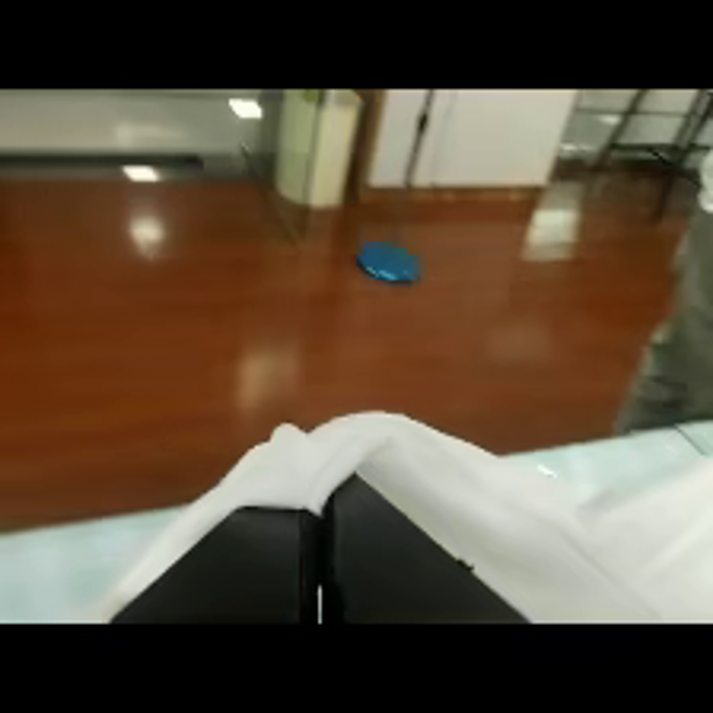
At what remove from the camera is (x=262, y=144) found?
10.870ft

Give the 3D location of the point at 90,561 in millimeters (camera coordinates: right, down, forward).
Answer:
(-255, 204, 807)

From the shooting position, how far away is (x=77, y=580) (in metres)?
0.786

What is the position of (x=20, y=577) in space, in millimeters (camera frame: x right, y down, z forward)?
(-318, 213, 780)

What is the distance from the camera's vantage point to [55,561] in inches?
31.49

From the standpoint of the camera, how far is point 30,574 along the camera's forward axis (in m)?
0.783

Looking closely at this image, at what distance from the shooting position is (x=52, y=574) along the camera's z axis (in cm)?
78.7

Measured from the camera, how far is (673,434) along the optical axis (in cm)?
111.9

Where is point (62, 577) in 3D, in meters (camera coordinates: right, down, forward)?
(-0.278, 0.215, 0.786)

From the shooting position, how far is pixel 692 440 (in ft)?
3.658

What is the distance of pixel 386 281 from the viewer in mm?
2886

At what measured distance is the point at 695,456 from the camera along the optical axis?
108.8 cm
